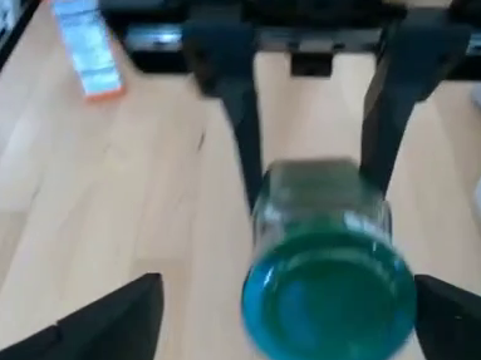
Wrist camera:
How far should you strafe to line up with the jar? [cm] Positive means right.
0.8

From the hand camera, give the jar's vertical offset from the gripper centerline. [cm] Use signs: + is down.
-0.9

